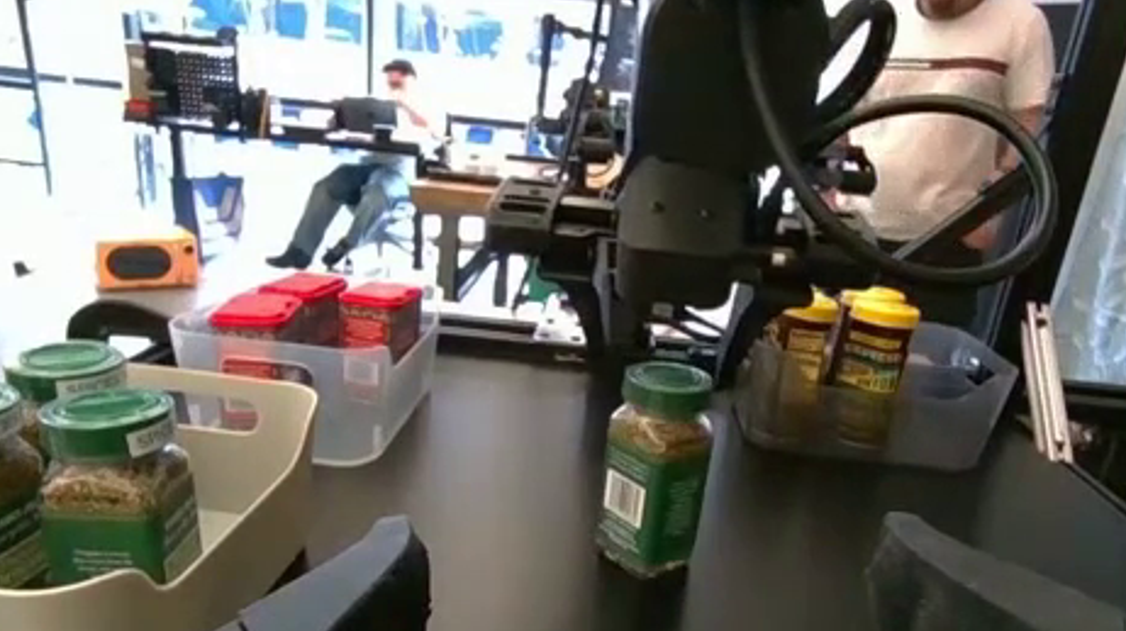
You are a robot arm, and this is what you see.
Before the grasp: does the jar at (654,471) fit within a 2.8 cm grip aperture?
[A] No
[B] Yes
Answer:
[A]
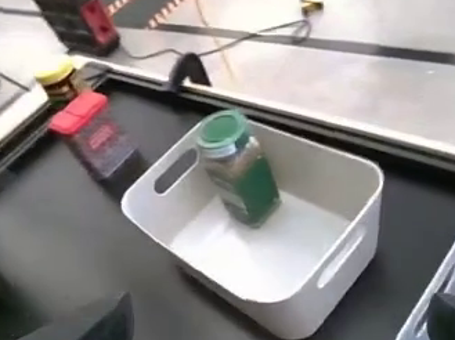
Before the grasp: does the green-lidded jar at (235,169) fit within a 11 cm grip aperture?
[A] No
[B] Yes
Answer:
[B]
